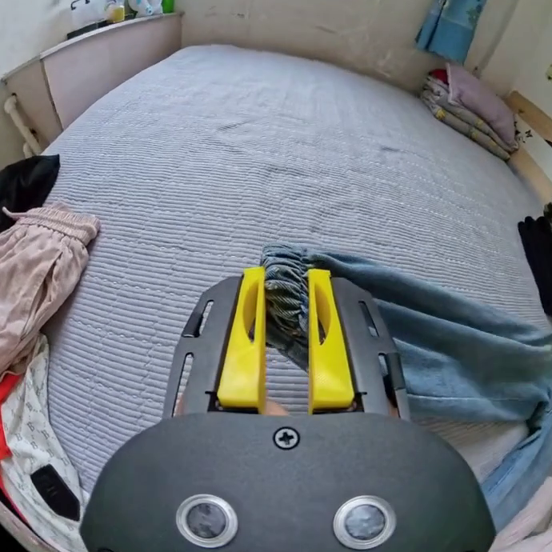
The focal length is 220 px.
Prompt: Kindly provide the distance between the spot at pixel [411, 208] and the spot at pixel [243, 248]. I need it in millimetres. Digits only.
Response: 479

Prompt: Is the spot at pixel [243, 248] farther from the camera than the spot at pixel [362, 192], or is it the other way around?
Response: spot at pixel [362, 192]

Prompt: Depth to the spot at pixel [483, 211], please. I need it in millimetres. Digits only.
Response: 636

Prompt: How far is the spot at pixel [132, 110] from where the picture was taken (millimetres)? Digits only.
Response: 578

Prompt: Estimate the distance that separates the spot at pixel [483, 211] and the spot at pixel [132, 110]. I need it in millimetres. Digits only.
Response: 1395

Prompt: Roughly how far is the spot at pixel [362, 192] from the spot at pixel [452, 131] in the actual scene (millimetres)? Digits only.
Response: 1314

